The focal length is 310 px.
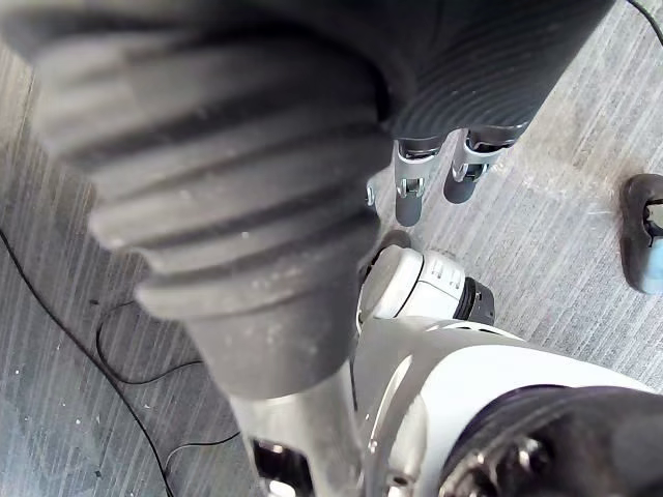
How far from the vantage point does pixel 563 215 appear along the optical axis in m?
0.54

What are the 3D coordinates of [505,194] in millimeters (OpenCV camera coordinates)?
(317, -117, 551)

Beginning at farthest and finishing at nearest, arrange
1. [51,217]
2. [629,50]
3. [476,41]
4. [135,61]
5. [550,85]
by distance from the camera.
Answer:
[51,217], [629,50], [550,85], [476,41], [135,61]

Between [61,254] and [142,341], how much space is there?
0.28 meters

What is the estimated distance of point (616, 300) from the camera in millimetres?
560

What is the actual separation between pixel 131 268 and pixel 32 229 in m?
0.28

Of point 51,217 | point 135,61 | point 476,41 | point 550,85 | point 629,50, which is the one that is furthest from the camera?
point 51,217

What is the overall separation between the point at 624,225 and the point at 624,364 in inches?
10.43

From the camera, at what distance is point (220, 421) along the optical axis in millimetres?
742

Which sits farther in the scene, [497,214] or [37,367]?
[37,367]

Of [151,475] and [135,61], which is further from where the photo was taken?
[151,475]

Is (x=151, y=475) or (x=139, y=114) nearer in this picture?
(x=139, y=114)

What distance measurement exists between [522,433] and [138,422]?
3.070ft

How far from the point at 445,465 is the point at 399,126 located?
111 mm

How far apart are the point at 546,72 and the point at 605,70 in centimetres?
61.8

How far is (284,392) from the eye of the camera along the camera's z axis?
60 millimetres

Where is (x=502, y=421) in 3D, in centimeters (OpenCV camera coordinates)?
(5.4, 4.9, 9.5)

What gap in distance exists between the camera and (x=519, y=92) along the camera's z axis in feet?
0.29

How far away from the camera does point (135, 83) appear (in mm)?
41

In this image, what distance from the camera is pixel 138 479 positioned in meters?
0.83

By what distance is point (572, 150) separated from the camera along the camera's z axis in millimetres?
521

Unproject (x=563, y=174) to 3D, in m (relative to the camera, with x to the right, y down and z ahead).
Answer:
(0.404, -0.146, 0.531)

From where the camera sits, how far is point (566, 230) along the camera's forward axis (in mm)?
548
